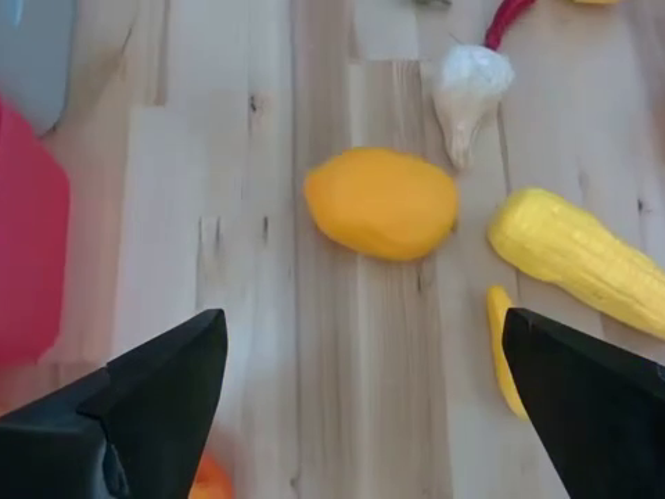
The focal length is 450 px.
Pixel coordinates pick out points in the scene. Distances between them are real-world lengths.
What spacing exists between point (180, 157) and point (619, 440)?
0.805 feet

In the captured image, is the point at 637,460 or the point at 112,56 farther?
the point at 112,56

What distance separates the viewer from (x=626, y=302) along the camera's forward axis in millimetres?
217

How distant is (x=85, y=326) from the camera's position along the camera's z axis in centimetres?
23.4

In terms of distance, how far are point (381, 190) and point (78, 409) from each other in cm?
16.3

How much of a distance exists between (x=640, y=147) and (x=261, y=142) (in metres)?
0.224

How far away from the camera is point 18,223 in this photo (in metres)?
0.195

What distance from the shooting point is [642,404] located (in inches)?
2.60

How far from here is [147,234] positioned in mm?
247

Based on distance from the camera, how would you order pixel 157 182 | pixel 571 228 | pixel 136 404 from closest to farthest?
1. pixel 136 404
2. pixel 571 228
3. pixel 157 182

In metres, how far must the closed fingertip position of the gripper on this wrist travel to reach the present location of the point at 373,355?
0.131

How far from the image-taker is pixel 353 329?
0.238m

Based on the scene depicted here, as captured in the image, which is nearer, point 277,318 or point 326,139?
point 277,318

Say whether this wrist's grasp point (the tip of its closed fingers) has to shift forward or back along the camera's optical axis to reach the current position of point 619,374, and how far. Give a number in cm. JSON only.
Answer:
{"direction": "back", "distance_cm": 3.8}

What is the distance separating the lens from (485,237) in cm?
25.2

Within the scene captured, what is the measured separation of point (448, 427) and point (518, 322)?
14.7cm

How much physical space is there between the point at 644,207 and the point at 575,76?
8.9 centimetres

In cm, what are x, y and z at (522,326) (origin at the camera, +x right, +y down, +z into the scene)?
(4.2, 1.7, 9.9)

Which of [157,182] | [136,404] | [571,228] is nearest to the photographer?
[136,404]

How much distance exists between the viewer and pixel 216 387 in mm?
99

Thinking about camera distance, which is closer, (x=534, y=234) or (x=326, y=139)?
(x=534, y=234)

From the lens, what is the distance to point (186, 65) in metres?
0.273

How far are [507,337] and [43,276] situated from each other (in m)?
0.215

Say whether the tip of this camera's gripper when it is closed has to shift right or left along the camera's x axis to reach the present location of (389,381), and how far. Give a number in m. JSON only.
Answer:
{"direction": "right", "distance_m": 0.021}

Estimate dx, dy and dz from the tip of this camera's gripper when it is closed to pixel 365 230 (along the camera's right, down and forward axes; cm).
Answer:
(0.7, -2.9, 9.8)

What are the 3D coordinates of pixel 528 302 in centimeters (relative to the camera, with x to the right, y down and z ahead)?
(10.6, 2.9, 24.4)

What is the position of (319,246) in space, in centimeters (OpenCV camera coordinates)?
(-0.7, -0.2, 24.8)
